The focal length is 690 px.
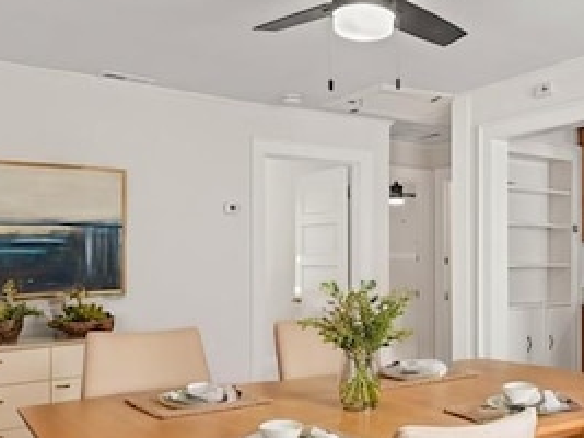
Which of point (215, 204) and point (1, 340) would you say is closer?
point (1, 340)

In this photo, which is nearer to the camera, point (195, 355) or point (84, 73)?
point (195, 355)

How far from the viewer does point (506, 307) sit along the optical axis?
172 inches

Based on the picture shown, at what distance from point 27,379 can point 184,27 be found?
1.86 meters

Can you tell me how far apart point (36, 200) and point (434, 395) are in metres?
2.71

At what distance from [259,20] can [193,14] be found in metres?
0.29

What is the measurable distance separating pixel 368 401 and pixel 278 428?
50 centimetres

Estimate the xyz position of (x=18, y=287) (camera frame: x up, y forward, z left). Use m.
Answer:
(-0.39, 4.04, 1.46)

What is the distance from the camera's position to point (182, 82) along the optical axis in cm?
437

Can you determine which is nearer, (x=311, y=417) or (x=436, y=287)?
(x=311, y=417)

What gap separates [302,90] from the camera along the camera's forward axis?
449 centimetres

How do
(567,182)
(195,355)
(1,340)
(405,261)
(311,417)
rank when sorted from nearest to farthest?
(311,417) → (195,355) → (1,340) → (567,182) → (405,261)

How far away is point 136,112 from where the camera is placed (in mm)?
4471

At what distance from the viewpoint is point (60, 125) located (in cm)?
424

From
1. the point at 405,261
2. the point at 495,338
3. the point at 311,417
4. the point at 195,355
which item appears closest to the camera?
the point at 311,417

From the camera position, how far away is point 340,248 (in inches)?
209

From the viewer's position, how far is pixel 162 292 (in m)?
4.48

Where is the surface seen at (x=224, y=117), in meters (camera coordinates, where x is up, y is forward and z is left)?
(0.66, 4.76, 0.42)

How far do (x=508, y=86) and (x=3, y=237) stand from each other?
302cm

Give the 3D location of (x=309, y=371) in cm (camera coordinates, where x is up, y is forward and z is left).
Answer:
(-64, 289, -8)

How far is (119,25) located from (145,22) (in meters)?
0.13

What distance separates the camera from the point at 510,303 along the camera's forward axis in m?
4.88

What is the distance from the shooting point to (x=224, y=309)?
4.65 m
